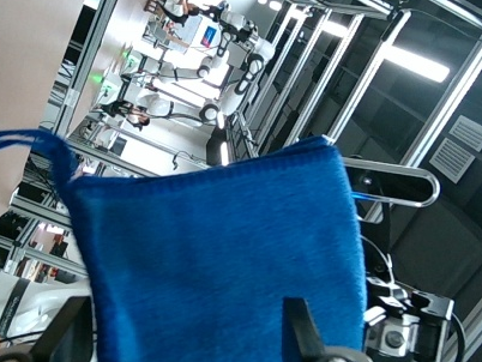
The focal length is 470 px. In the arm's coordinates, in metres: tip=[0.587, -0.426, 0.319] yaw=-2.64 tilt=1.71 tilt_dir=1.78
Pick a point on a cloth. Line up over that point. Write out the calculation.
Cloth: at (224, 276)
Spot straight below the gripper: (186, 335)
Offset right in the picture ≈ 0.022 m
Offset up in the picture ≈ -0.010 m (measured in the arm's xy plane; from this camera angle, the point appears above the landing spot)
Picture right, in the arm's axes = (cos(yaw), sin(yaw)) = (cos(-2.64), sin(-2.64)) = (-0.877, -0.481)
Picture up, in the arm's axes = (-sin(yaw), cos(yaw)) = (0.481, -0.877)
Move = offset right × picture right + offset up × picture up = 0.022 × (-0.877, -0.481) + (-0.010) × (0.481, -0.877) = (-0.024, -0.002) m
Goal = tip + move = (0.587, -0.426) + (-0.024, -0.002) = (0.563, -0.428) m
Length of the move = √((-0.024)² + (-0.002)²) = 0.024 m
Lined up before the move (within 0.02 m)? 0.024 ≥ 0.02, so no
